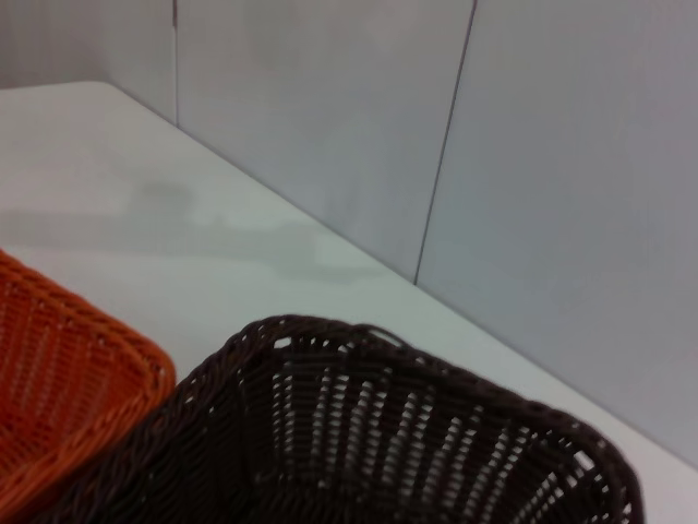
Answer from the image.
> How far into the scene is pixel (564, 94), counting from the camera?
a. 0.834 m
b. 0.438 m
b
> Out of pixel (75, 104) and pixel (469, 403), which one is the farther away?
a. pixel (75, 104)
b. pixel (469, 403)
a
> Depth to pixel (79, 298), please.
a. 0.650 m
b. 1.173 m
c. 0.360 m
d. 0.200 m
c
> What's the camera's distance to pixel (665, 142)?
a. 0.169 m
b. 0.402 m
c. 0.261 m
b
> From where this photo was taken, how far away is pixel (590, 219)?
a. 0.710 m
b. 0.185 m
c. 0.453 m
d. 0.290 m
c
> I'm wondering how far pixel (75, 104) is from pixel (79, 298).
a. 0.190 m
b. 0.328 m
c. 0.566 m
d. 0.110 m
c
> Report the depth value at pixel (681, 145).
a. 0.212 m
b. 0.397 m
b
